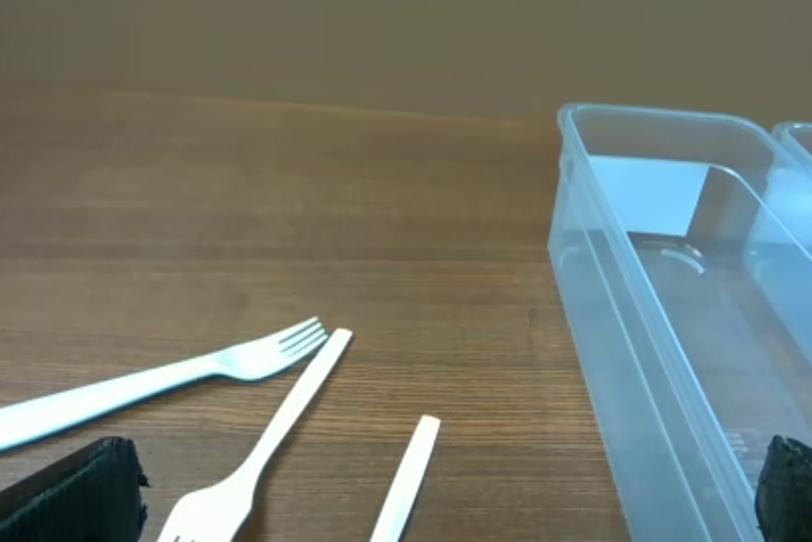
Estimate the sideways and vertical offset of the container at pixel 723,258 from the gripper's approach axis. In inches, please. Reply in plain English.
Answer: To center the container at pixel 723,258 on the tool axis, the gripper moves 7.4 in to the right and 5.3 in down.
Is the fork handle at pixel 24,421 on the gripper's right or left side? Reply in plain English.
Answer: For alignment with the fork handle at pixel 24,421, the direction of travel is left.
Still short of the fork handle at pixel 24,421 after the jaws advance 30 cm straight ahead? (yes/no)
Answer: no
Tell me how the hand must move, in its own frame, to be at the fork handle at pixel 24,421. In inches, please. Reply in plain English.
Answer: The fingertips will meet the fork handle at pixel 24,421 after a gripper-frame move of 7.4 in to the left, 4.9 in down and 5.8 in forward.
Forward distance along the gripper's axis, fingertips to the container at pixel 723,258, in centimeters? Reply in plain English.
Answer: For the fingertips to be even with the container at pixel 723,258, the arm must advance 32.6 cm.
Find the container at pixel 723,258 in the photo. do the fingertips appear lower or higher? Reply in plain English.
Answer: In the photo, the fingertips appear lower than the container at pixel 723,258.
